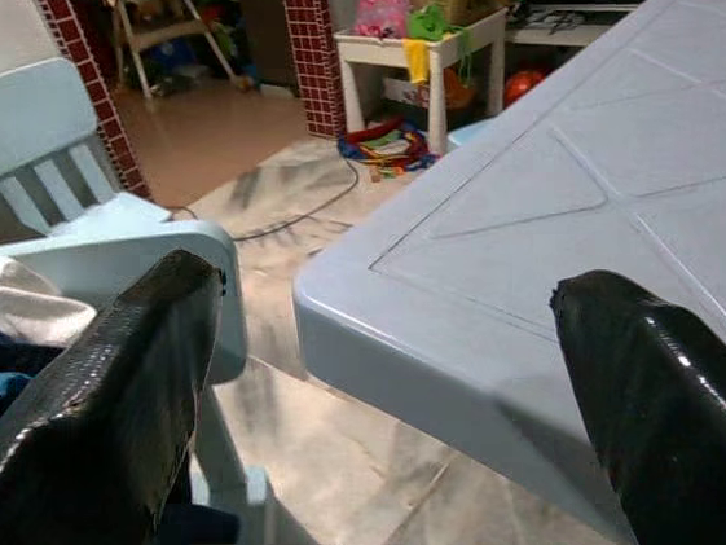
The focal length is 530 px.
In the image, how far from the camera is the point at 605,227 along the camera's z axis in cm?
23.4

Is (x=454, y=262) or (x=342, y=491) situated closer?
(x=454, y=262)

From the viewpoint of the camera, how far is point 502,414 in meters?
0.167

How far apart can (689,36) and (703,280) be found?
33.6 cm

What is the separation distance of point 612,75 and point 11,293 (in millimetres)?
493

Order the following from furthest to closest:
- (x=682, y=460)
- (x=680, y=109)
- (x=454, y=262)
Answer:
(x=680, y=109) > (x=454, y=262) > (x=682, y=460)

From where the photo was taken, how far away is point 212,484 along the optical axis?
0.659 m

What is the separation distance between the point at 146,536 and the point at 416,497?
95.5cm

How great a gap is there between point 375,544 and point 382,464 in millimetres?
150

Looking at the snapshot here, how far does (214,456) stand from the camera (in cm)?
63.1

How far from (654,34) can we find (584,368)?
0.468 m

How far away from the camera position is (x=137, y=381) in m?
0.064

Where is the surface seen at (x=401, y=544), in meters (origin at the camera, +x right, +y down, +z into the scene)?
(0.064, 0.454, 0.883)

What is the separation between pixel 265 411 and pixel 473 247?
991 mm

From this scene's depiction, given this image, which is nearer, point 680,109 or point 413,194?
point 413,194

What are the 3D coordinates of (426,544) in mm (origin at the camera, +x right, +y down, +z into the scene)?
(105, 452, 880)

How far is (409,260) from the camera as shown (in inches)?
8.83

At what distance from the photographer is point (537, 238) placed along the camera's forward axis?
9.07 inches

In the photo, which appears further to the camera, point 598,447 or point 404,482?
point 404,482

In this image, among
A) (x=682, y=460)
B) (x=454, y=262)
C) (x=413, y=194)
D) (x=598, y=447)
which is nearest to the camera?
(x=682, y=460)

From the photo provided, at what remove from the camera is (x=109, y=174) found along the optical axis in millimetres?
1413

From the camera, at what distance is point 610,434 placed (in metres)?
0.084

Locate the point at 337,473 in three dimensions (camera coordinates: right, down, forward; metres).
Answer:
(-0.050, 0.381, 1.000)
